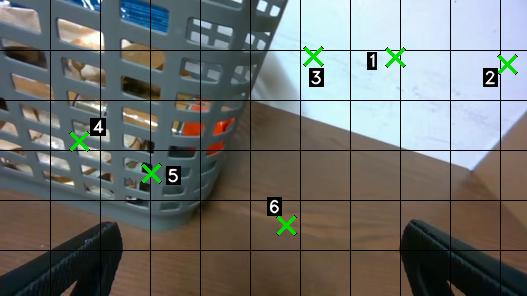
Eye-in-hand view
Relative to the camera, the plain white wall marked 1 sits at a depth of 547 mm.
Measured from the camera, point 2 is 534 mm away.
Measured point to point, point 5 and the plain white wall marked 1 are 536 mm apart.
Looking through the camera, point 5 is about 214 mm away.
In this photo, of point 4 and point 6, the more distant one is point 6.
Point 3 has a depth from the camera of 562 mm.
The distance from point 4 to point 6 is 239 mm.
